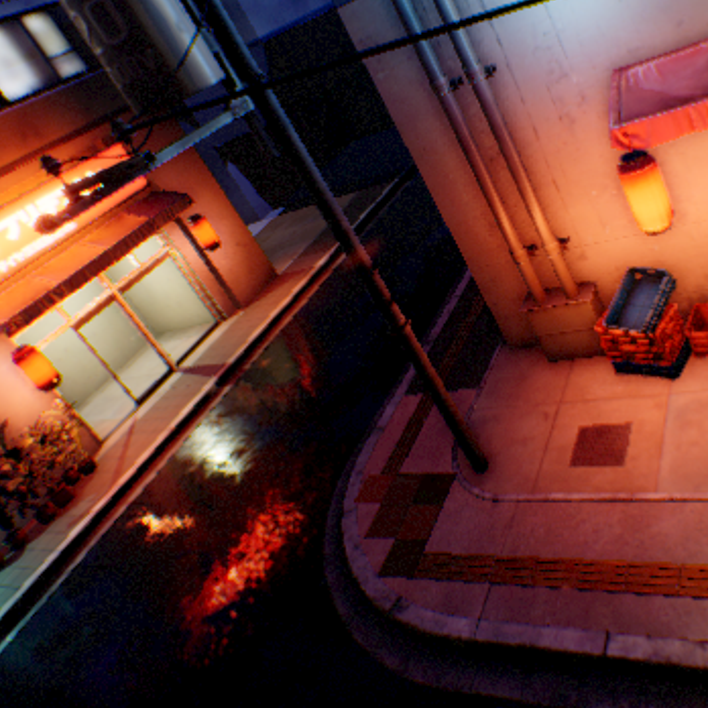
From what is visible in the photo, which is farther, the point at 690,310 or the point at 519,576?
the point at 690,310

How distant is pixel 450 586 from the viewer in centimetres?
750

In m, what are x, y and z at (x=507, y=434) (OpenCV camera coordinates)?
(2.13, 1.06, 8.84)

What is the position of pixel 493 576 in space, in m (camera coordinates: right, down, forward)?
(1.56, 2.34, 7.27)

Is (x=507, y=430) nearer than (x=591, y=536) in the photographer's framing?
No

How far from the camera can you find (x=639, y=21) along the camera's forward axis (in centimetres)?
618

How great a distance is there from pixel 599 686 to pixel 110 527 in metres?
9.49

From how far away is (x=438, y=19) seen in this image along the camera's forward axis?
727cm

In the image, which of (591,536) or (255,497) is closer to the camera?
(591,536)

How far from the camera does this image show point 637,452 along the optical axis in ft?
24.1

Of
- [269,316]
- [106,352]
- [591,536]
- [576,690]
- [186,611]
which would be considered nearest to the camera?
[576,690]

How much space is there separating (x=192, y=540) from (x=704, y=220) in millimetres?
9008

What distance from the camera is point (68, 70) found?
15.8m

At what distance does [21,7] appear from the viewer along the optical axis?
47.5 feet

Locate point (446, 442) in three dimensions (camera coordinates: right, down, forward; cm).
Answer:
(138, 120, 941)

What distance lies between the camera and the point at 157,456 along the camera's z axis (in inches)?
562

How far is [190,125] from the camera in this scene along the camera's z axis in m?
24.6

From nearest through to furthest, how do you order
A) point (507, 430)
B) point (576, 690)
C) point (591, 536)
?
point (576, 690)
point (591, 536)
point (507, 430)

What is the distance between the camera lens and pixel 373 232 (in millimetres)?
18891

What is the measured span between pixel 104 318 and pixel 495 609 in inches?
594

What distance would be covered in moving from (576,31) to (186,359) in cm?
1319

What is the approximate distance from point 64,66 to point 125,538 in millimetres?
10734

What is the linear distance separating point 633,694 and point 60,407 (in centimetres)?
1257
